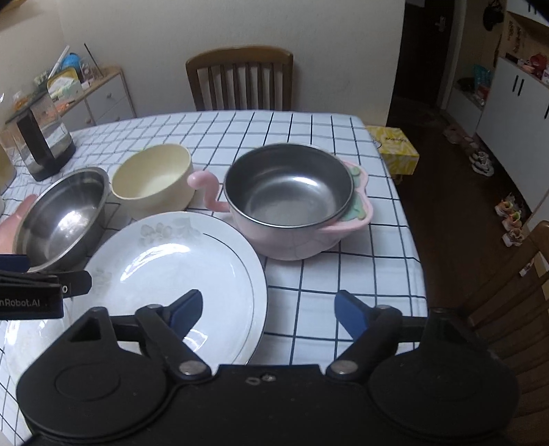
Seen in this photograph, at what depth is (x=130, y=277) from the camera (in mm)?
257

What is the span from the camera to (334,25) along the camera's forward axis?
80.0 centimetres

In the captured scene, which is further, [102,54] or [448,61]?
[448,61]

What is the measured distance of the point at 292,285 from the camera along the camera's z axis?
251 mm

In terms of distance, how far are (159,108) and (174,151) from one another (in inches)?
41.97

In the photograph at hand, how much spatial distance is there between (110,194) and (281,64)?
0.878 meters

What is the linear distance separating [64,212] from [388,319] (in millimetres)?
458

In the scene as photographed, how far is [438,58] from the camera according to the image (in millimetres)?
1916

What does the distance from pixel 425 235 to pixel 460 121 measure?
1.710 metres

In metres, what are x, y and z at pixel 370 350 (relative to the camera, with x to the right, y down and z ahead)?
(0.027, 0.036, 0.063)

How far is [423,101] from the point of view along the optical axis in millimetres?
2352

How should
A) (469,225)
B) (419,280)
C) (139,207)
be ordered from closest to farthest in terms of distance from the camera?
1. (419,280)
2. (139,207)
3. (469,225)

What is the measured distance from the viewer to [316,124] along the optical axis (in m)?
0.460

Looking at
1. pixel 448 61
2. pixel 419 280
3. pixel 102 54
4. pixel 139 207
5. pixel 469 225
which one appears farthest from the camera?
pixel 448 61

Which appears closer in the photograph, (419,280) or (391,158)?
(419,280)

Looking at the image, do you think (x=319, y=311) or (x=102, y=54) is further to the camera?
(x=102, y=54)

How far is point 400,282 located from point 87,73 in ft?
4.769

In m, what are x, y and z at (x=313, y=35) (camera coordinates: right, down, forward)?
(0.165, -0.777, 0.848)

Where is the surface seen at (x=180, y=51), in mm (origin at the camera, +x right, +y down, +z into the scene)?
(-419, -781, 921)

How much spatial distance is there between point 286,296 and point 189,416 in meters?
0.209

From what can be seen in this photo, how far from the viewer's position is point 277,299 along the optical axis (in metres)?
0.242

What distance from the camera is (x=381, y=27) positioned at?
765mm

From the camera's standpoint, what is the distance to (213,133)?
0.448 meters
